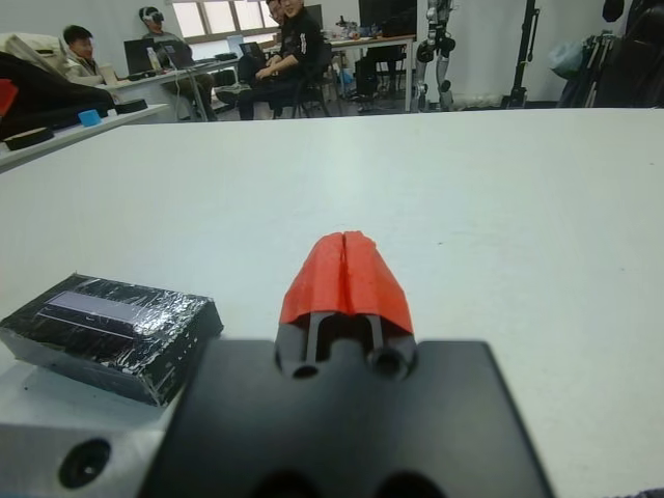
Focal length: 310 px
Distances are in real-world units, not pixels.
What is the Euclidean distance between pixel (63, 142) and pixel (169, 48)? It's about 257.5 cm.
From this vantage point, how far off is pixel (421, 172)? 38.0 cm, roughly.
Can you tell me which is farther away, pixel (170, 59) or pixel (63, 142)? That's pixel (170, 59).
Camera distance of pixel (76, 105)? Approximately 96.3 cm.
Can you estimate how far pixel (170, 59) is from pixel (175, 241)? 329.4 cm or so.
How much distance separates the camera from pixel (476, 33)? It's 253.3 cm away.
